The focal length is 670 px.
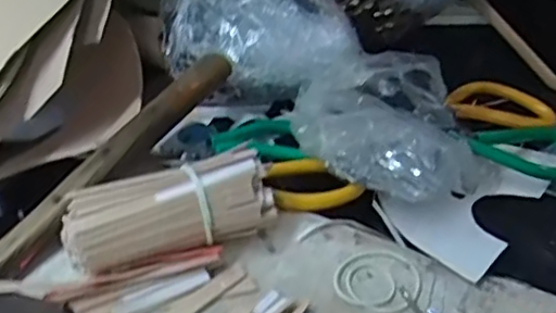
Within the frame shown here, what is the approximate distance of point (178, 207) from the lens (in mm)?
374

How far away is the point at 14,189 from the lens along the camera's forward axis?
440mm

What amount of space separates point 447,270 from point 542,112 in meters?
0.20

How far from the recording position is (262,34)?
46.5 cm

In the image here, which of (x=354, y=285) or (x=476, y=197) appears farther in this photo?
(x=476, y=197)

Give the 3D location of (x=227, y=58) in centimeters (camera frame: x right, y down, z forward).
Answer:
(-3.6, -7.1, 47.5)

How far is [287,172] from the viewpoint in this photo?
1.530ft

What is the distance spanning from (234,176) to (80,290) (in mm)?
104

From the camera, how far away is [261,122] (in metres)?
0.50

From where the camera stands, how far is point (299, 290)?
0.38 m

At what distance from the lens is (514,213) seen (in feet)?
1.52

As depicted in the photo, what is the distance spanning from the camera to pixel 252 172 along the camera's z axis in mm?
389

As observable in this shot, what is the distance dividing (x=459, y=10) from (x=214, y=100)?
0.26m

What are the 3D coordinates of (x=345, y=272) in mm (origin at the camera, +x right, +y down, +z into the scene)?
(39, 67, 394)

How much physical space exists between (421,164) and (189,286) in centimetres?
17.1

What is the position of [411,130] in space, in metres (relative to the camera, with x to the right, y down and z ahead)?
(0.088, -0.017, 0.447)

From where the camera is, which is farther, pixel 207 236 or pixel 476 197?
pixel 476 197

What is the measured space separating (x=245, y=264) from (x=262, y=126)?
5.50 inches

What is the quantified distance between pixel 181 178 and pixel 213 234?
0.04 metres

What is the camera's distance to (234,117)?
0.52m
